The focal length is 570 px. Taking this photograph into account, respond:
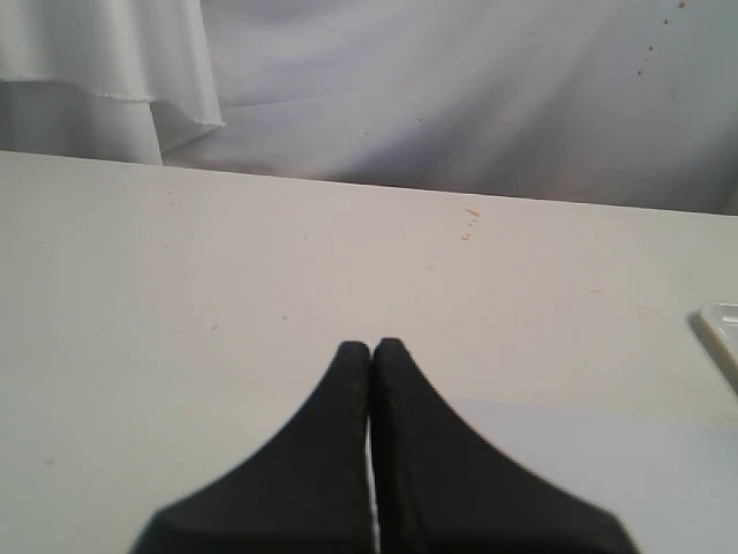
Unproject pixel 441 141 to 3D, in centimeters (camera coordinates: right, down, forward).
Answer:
(10.2, -15.2, 78.4)

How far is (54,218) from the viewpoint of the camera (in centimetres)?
57.2

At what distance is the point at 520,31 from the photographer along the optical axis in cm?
71.2

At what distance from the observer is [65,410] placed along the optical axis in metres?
0.358

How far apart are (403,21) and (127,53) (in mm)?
347

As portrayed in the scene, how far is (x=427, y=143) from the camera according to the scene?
78.5 cm

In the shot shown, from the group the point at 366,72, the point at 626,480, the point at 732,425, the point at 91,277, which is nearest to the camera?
the point at 626,480

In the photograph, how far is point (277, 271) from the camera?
51.2 cm

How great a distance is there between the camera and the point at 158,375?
389 mm

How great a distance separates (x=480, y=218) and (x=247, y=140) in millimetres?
366

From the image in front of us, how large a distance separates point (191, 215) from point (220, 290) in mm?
149

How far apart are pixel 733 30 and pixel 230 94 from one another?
2.098 ft

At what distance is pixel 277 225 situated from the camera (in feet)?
1.932

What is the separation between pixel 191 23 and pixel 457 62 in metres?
0.338

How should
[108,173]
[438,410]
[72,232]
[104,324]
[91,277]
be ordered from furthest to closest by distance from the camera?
1. [108,173]
2. [72,232]
3. [91,277]
4. [104,324]
5. [438,410]

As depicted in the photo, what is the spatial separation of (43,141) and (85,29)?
0.586 feet

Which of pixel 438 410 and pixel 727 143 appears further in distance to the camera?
pixel 727 143

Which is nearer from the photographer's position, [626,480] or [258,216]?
[626,480]

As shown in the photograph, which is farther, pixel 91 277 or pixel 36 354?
pixel 91 277

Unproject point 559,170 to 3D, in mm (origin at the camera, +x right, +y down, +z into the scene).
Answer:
(269, -113, 797)

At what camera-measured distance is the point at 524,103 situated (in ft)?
2.477

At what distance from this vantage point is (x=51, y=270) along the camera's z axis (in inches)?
19.37

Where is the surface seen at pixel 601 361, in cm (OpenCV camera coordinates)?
(17.6, 8.3, 42.9)
